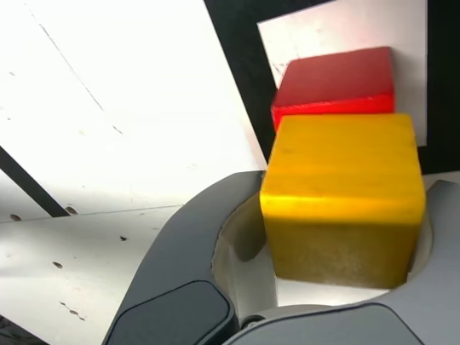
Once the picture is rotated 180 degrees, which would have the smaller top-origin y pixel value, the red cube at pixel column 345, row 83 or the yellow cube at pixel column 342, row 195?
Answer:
The yellow cube
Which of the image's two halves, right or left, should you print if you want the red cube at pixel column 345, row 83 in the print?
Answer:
Right
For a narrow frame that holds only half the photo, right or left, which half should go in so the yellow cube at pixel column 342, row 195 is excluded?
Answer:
Left
